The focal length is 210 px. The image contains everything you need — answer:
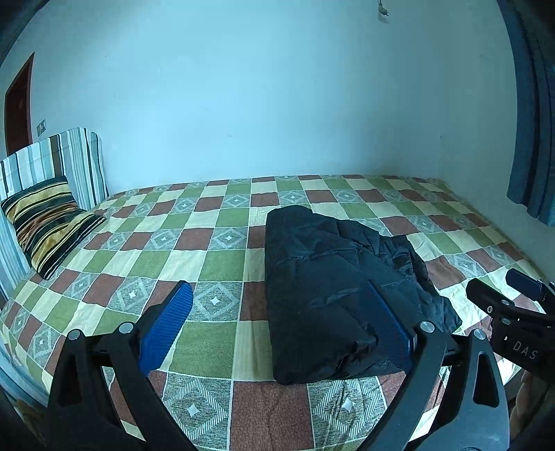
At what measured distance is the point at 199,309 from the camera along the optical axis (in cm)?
34.9

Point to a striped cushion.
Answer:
(48, 221)

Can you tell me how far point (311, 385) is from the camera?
0.721 feet

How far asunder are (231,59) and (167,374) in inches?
41.76

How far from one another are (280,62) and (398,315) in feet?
3.235

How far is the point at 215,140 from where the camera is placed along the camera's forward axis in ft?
2.902

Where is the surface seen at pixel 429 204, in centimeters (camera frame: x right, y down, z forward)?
(59.1, -7.8, 68.1)

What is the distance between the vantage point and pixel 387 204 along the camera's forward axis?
68.9 cm

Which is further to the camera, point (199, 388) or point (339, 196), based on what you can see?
point (339, 196)

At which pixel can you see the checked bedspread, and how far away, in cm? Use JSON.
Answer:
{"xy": [215, 264], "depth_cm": 46.6}

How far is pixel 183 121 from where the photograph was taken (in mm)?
835

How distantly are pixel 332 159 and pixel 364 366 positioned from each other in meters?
0.881

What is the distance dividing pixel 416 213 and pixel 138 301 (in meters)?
0.831

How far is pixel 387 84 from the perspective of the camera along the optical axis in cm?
75.7

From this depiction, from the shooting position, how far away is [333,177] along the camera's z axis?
35.55 inches

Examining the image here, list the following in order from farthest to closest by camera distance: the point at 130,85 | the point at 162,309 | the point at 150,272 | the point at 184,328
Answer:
1. the point at 130,85
2. the point at 150,272
3. the point at 184,328
4. the point at 162,309

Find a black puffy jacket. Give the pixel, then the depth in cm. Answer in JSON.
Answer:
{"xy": [333, 288], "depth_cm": 26.1}

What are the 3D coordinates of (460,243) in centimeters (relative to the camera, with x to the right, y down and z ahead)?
(54.2, 5.5, 46.5)

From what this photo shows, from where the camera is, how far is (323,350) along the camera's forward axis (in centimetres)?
19.2

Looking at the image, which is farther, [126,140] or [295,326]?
[126,140]
